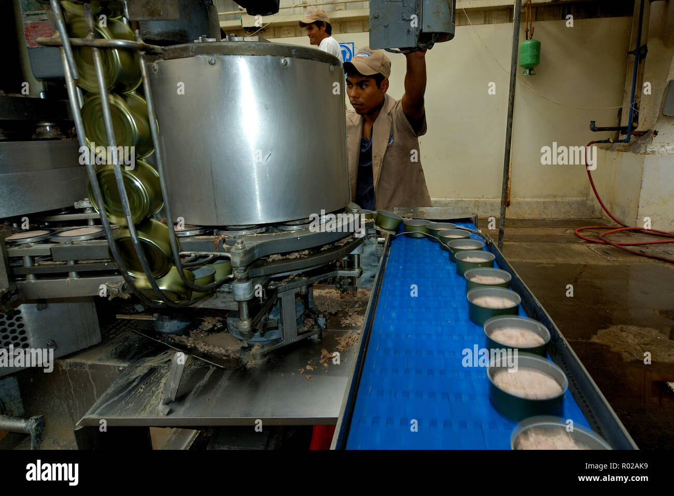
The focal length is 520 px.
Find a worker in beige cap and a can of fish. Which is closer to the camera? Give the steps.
Worker in beige cap: pixel (385, 133), depth ≈ 248.1 cm
Can of fish: pixel (553, 435), depth ≈ 87.4 cm
Compare the depths: 87.4 < 248.1
Closer to the camera: can of fish
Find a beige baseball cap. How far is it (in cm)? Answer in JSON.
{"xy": [370, 62], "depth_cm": 229.9}
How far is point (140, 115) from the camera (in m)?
0.93
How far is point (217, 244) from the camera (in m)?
1.12
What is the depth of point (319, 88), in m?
1.16
